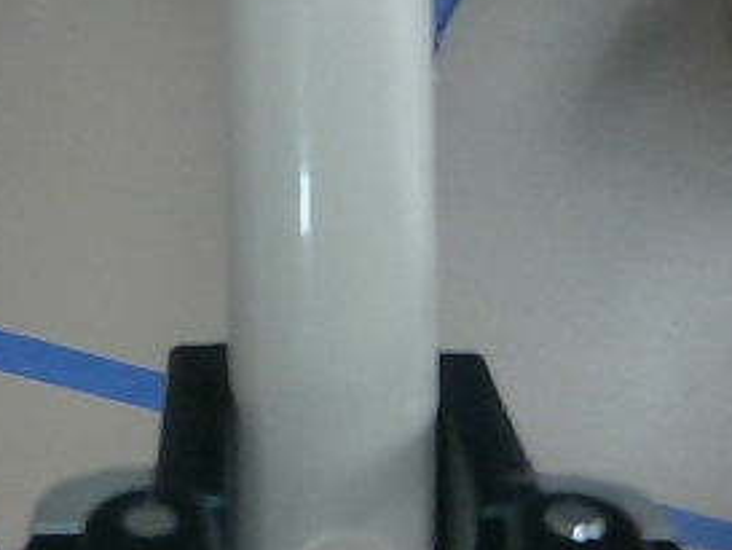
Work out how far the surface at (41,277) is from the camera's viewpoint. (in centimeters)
27.1 cm
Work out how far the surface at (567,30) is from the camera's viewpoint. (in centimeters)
27.7 cm
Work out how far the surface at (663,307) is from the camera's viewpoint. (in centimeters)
31.7 cm
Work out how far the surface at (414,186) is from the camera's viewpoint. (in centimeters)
14.3 cm
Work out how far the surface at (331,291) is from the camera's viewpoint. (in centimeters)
14.0 cm
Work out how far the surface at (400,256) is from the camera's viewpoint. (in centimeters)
14.2 cm
